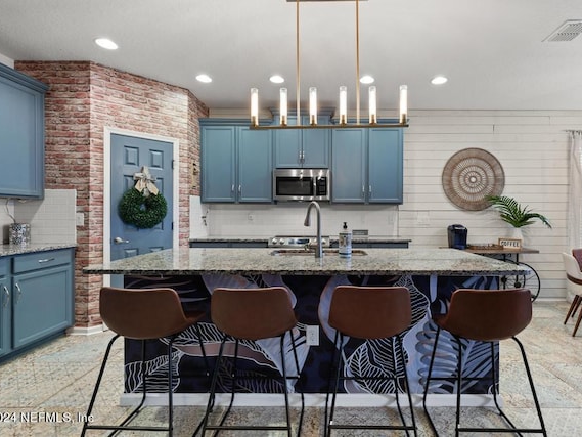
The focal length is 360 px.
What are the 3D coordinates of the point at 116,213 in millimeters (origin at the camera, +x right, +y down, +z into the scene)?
(-1836, -54, 3839)

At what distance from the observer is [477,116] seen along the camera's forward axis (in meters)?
4.92

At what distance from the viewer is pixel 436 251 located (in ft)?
8.89

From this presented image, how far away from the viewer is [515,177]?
4.90 metres

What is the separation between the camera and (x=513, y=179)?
4905mm

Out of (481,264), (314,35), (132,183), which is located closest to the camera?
(481,264)

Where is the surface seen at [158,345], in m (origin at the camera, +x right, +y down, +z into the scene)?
(-0.84, 0.81, 2.31)

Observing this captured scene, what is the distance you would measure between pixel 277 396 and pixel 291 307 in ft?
2.72

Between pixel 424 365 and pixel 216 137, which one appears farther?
pixel 216 137

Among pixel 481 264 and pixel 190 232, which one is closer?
pixel 481 264

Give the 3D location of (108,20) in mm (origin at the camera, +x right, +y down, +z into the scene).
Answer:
(-1423, -1547, 2860)

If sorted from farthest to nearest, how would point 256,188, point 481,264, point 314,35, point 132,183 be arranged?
point 256,188 > point 132,183 > point 314,35 > point 481,264

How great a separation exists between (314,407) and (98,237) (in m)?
2.74

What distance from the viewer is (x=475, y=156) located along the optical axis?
491 centimetres

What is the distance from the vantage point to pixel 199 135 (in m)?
4.78

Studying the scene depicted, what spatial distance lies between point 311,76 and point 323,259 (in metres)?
2.37

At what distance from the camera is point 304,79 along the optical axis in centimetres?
397

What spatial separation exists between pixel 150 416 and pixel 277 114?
363cm

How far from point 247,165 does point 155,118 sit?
1.21m

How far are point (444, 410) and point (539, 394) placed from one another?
750mm

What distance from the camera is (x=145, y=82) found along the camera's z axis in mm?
4036

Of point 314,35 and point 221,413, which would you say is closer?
point 221,413

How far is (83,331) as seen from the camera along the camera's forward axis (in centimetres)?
365
